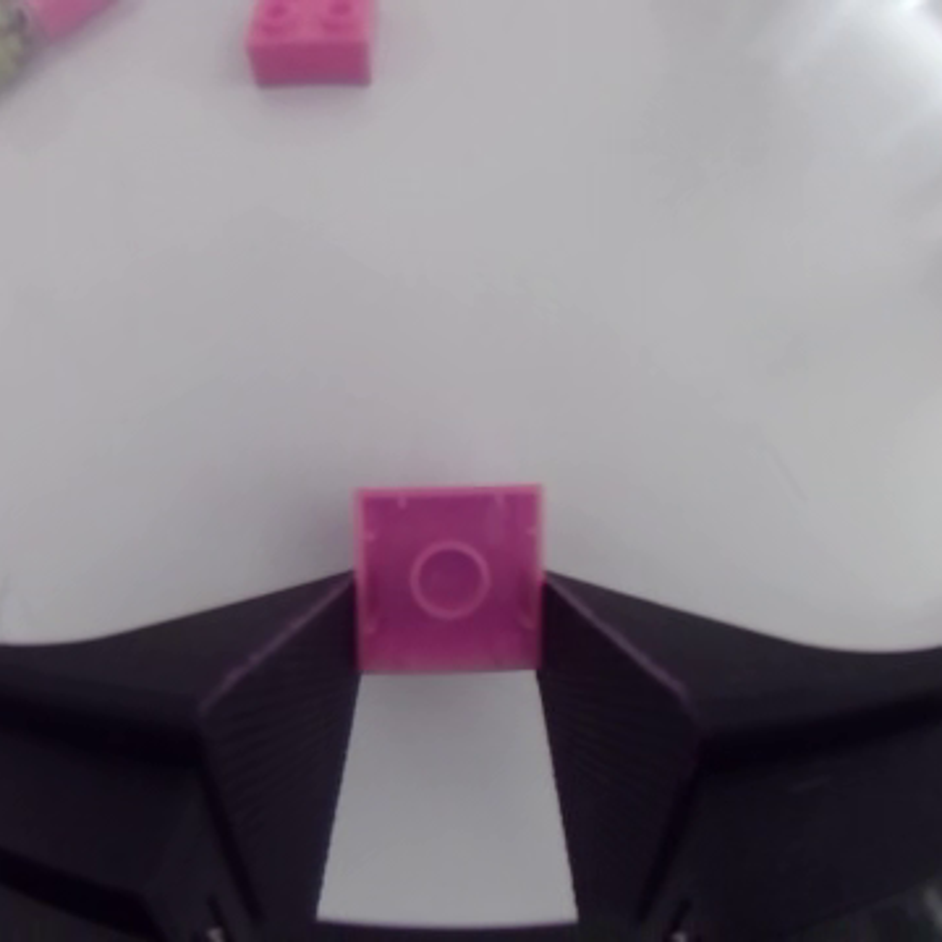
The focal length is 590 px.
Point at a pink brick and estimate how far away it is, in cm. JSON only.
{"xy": [448, 537], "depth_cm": 9.7}
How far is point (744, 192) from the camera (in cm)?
14.4
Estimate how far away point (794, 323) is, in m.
0.140
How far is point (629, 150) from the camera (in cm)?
14.2
